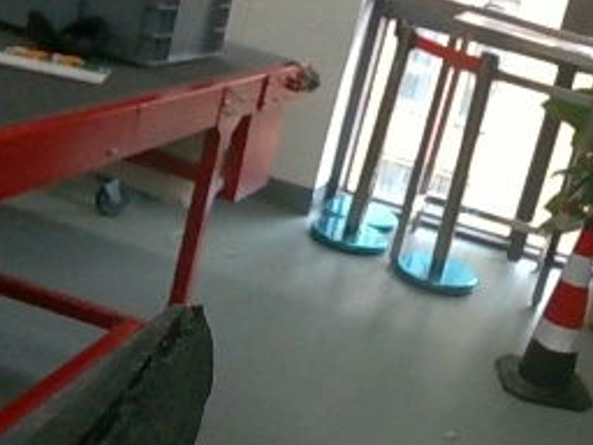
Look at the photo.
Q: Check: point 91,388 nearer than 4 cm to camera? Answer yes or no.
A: no
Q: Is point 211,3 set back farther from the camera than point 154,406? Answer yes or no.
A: yes
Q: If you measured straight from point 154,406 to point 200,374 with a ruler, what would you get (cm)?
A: 3.0 cm
